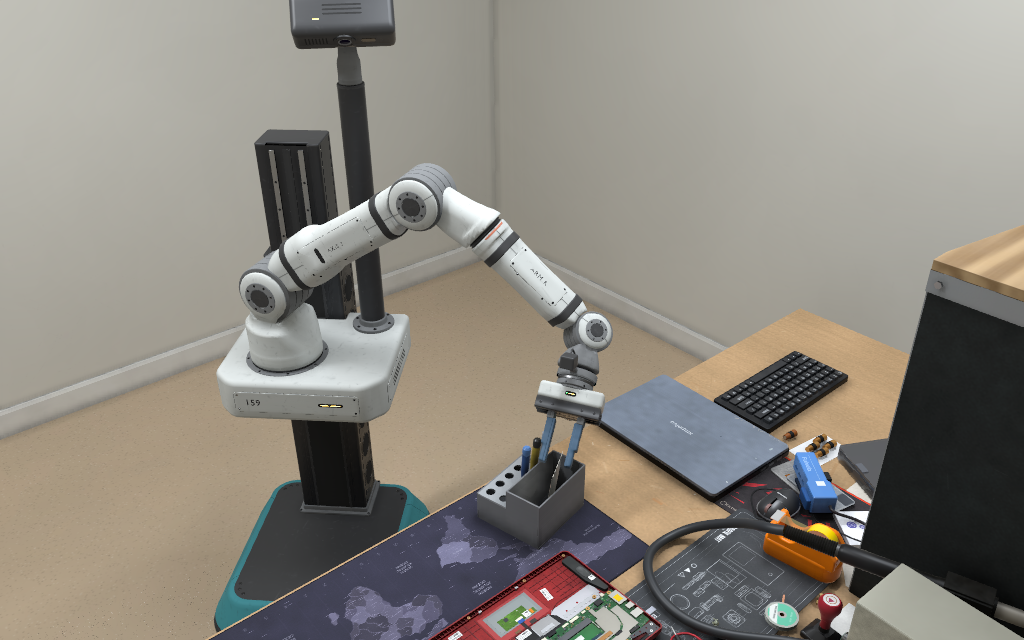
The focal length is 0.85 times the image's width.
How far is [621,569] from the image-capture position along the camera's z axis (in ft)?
4.61

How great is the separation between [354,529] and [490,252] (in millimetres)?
1002

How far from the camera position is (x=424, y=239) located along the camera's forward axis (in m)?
3.83

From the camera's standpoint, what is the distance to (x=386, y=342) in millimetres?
1844

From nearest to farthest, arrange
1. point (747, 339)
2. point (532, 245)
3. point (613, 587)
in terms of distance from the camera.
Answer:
point (613, 587) → point (747, 339) → point (532, 245)

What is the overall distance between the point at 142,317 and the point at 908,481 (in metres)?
2.67

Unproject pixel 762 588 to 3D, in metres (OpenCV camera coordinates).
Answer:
(0.390, 0.418, 1.367)

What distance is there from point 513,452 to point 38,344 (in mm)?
1614

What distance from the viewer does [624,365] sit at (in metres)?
3.31

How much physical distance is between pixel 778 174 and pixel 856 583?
173.6 centimetres

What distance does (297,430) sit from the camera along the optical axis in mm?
2102

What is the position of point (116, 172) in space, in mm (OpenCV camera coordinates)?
(-1290, -481, 2861)

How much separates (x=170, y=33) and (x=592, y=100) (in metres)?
1.50

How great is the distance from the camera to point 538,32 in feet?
11.30

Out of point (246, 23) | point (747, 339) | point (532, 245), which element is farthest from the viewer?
point (532, 245)

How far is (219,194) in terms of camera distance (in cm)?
312.5

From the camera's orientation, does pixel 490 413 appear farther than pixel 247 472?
Yes

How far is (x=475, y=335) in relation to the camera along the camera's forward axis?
137.85 inches

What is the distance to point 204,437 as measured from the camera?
2.94 metres

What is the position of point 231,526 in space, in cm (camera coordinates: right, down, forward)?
(-82.1, 60.4, 256.6)

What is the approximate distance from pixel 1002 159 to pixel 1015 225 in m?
0.18

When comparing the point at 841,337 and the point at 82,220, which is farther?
the point at 82,220

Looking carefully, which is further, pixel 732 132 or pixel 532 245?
pixel 532 245
